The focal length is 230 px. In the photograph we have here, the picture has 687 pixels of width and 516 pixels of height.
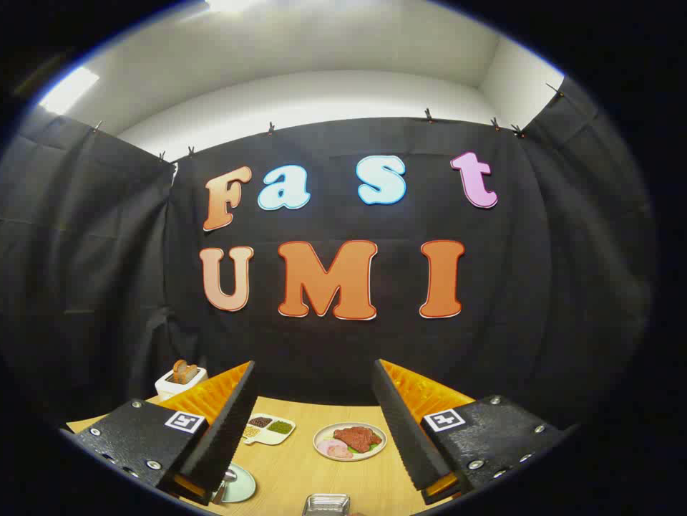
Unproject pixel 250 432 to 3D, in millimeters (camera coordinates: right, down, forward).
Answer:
(-239, 550, 429)

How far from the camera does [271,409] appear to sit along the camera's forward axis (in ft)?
1.967

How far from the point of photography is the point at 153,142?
1.045 metres

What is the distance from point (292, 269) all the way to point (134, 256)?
2.492 ft

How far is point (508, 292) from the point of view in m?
0.685

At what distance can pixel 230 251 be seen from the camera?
2.774ft

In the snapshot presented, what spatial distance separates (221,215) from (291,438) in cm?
97.1

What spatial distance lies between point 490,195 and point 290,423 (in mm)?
1110

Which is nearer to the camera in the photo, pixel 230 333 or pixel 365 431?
pixel 365 431

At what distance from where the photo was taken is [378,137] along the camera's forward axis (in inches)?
32.15

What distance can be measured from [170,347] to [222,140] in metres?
1.223

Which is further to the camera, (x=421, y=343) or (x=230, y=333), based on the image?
(x=230, y=333)

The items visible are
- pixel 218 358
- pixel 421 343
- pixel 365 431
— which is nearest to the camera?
pixel 365 431

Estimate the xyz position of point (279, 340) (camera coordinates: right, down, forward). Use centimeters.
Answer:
(-22.6, 33.9, 77.5)

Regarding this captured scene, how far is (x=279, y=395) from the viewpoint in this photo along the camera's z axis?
745 millimetres

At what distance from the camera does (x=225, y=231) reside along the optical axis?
2.836 feet

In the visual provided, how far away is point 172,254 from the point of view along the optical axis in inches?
35.59

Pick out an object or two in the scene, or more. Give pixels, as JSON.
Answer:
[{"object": "pale green plate", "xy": [241, 484]}, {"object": "wire cutlery holder", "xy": [326, 504]}, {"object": "wooden table", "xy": [290, 472]}]
